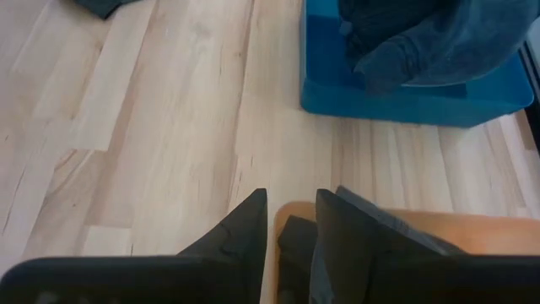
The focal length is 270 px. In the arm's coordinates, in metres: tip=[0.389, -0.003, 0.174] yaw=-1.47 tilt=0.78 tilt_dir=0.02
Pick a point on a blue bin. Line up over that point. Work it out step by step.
Blue bin: at (464, 105)
Where the gripper would land: (263, 245)
Offset right in the picture: about 0.213 m
Offset up in the picture: about 0.139 m
Picture right, in the arm's axes = (cos(yaw), sin(yaw)) = (cos(-1.47), sin(-1.47)) = (0.101, -0.995)
Picture up, in the arm's axes = (-sin(yaw), cos(yaw)) = (0.995, 0.101)
Move = offset right * picture right + offset up * picture up = 0.213 * (0.101, -0.995) + 0.139 * (0.995, 0.101) = (0.160, -0.198) m
Target = tip + move = (0.389, -0.003) + (0.160, -0.198) = (0.549, -0.201) m
Distance to move = sqrt(0.160^2 + (-0.198)^2) = 0.255 m
Lined up to begin with (within 0.02 m)? 0.255 >= 0.02, so no
